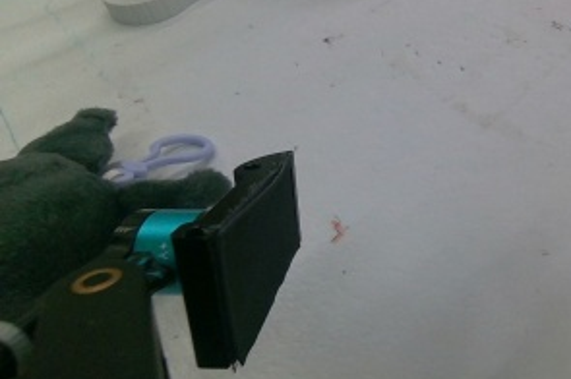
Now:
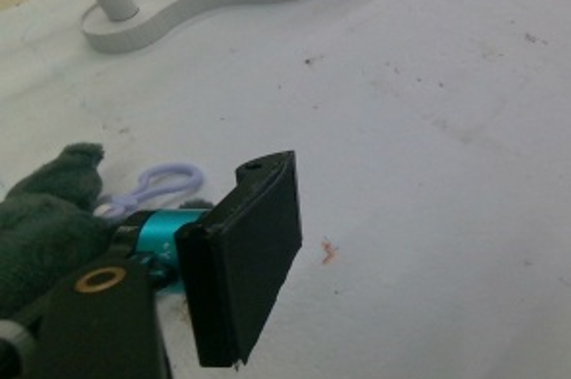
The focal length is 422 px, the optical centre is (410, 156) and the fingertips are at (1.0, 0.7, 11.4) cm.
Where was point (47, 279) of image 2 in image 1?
[50, 238]
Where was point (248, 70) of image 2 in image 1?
[266, 47]
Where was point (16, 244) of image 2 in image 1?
[21, 200]
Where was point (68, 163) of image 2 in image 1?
[81, 126]
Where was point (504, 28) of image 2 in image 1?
[530, 14]
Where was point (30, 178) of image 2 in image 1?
[42, 139]
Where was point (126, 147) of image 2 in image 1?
[140, 117]
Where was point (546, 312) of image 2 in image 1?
[563, 304]
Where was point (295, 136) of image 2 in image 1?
[309, 114]
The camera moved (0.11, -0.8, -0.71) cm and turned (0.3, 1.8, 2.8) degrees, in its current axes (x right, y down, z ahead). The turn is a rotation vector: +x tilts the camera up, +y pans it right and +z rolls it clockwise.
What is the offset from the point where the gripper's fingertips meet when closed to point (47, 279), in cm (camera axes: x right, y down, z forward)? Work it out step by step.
Match in image 1: (50, 238)
Lens distortion: small
With the camera's turn undone = (50, 238) rotated by (-0.3, -1.8, -2.8) degrees = (31, 261)
Disparity in y = 261 - 279 = -18 px
Pixels from centre = 261 - 156 = 105 px
Depth = (focal length * move down - pixels from centre * move ahead) / disparity = (422 * (-0.8) - 105 * (-0.71)) / (-18) = (-337.6 - (-74.55)) / (-18) = -263.05 / (-18) = 14.6 cm
Right of the camera ≈ -12.7 cm
Down from the camera ≈ 4.3 cm
From the fingertips = (right, down, depth) - fingertips = (-12.7, 4.3, 14.6) - (1.0, 0.7, 11.4) = (-13.7, 3.6, 3.2) cm
Between the fingers? no
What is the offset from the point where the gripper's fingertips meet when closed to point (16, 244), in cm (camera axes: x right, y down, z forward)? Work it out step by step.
Match in image 1: (21, 200)
Lens distortion: small
With the camera's turn undone = (21, 200) rotated by (-0.3, -1.8, -2.8) degrees = (-2, 223)
Disparity in y = 223 - 244 = -21 px
Pixels from centre = 223 - 156 = 67 px
Depth = (focal length * move down - pixels from centre * move ahead) / disparity = (422 * (-0.8) - 67 * (-0.71)) / (-21) = (-337.6 - (-47.57)) / (-21) = -290.03 / (-21) = 13.8 cm
Right of the camera = (x - centre x) * depth / focal length = (16 - 410) * 13.8 / 422 = -12.9 cm
Down from the camera = (y - centre y) * depth / focal length = (244 - 156) * 13.8 / 422 = 2.9 cm
From the fingertips = (right, down, depth) - fingertips = (-12.9, 2.9, 13.8) - (1.0, 0.7, 11.4) = (-13.9, 2.2, 2.4) cm
Between the fingers? no
